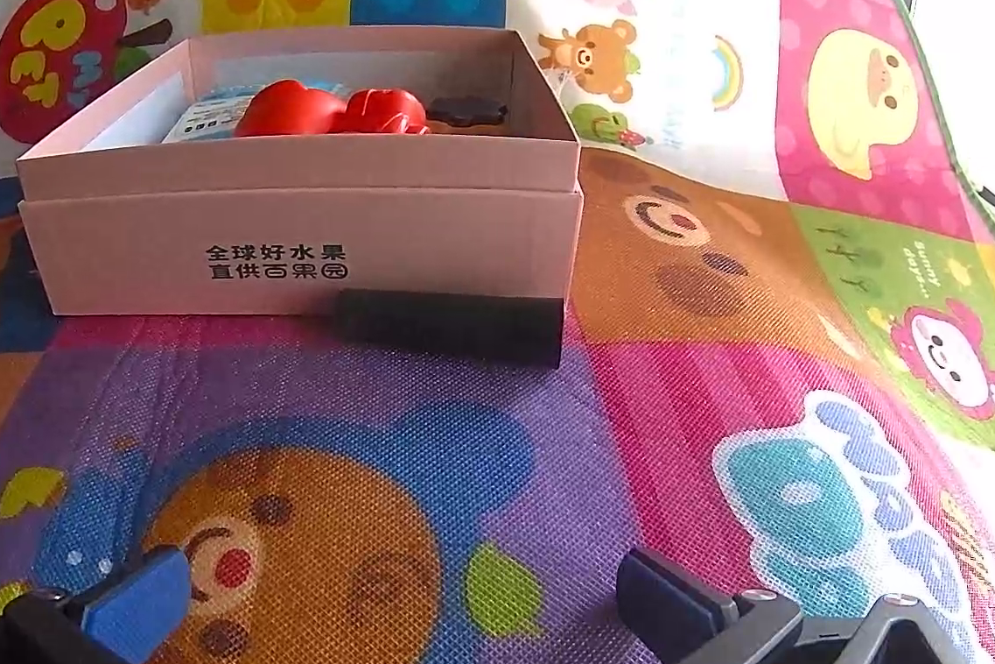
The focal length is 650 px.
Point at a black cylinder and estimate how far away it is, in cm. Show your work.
Location: (449, 326)
Endpoints: (333, 322), (562, 334)
Apparent size = sqrt((562 - 333)**2 + (334 - 322)**2) = 229 px
Physical size ~ 7.8 cm
Depth = focal length * physical size / apparent size = 650 * 7.8 / 229 = 22.1 cm
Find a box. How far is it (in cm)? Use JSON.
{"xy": [305, 237], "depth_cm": 20.5}
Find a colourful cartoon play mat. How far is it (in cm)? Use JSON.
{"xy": [699, 421], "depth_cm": 18.7}
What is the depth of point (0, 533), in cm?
15.6
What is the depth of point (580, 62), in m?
0.37
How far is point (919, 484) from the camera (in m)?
0.17
